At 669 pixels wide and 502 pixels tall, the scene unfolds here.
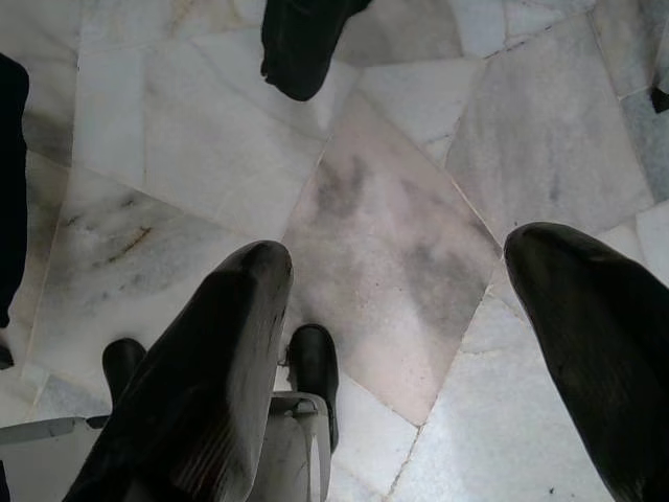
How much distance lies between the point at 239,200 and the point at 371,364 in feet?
1.03

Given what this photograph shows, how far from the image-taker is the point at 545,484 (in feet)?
2.08

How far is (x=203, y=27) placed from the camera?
2.092ft

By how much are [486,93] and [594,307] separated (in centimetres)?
63.9

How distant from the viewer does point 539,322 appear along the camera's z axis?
0.290ft

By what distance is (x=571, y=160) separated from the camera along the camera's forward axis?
634mm

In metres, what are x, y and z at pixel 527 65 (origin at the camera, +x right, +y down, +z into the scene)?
(0.286, -0.271, 0.633)

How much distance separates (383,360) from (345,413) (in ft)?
0.32

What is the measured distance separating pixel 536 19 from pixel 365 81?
0.896 feet

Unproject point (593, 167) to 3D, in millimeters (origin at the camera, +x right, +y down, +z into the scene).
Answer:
(385, -118, 635)

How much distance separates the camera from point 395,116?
0.63 m

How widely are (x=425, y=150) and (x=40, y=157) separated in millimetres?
582

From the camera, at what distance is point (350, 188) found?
2.069ft

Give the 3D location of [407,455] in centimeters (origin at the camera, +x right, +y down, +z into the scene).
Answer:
(10.6, 31.1, 63.2)

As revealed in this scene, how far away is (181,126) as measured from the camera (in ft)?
2.09

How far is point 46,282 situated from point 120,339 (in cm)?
14.1

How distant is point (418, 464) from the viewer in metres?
0.63

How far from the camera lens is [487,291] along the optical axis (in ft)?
2.06
